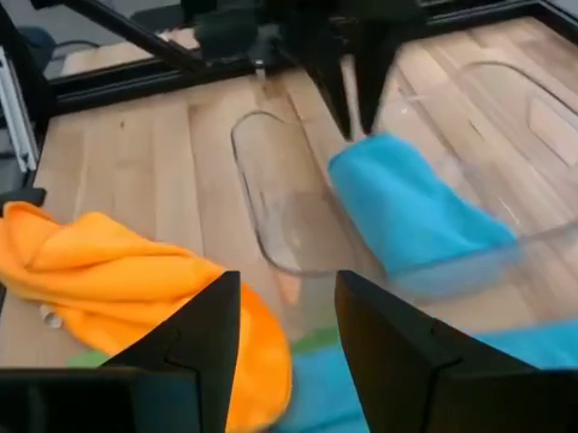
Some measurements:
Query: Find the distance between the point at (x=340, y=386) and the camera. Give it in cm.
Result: Around 25.0 centimeters.
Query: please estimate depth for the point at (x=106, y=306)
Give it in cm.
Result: 31.7 centimeters or so.
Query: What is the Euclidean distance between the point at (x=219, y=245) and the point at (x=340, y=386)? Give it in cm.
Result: Roughly 17.8 centimeters.
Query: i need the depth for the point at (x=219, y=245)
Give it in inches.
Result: Depth: 14.7 inches.
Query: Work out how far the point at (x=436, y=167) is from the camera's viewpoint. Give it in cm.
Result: That's 42.3 centimeters.
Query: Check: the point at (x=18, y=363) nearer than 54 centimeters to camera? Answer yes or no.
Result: yes
